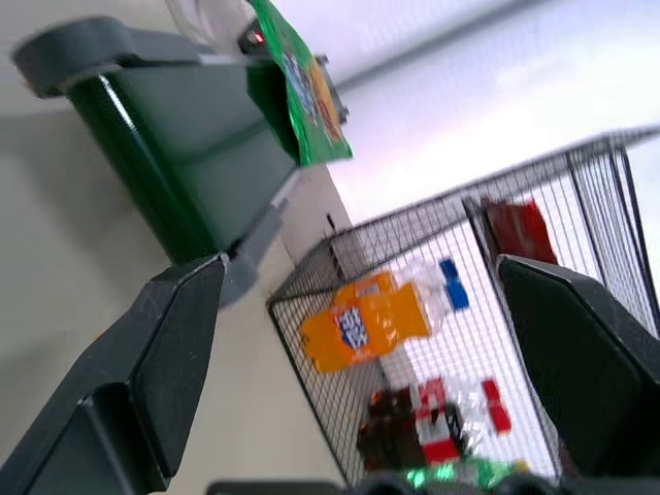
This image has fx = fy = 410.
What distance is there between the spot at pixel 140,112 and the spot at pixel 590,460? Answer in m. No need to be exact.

0.17 meters

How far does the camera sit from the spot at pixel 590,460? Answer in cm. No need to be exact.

7 centimeters

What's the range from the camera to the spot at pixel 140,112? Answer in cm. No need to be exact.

16 centimeters

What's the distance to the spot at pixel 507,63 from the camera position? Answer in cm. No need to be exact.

79 centimeters

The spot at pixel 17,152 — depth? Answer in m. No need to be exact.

0.18 meters

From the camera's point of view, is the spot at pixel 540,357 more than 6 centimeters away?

yep

